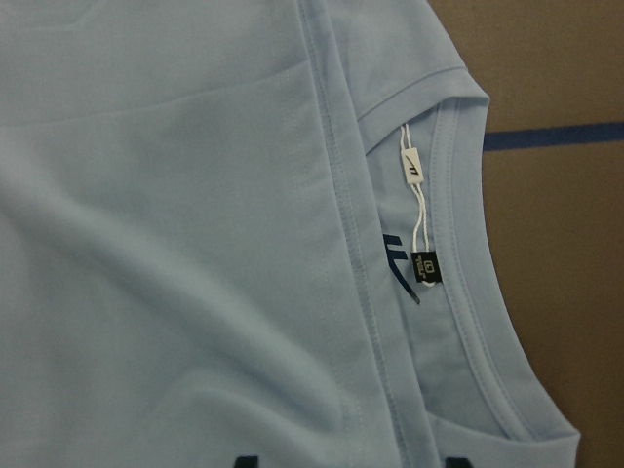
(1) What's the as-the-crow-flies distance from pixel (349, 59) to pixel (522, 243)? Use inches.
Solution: 5.0 inches.
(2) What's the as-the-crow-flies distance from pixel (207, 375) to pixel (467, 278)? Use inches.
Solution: 5.1 inches.
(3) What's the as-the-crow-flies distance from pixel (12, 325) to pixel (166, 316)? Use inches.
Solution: 3.2 inches.
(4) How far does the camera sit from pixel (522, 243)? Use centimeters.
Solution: 21.2 centimeters.
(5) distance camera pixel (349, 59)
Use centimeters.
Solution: 23.9 centimeters.
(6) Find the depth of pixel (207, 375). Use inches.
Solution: 8.3 inches.
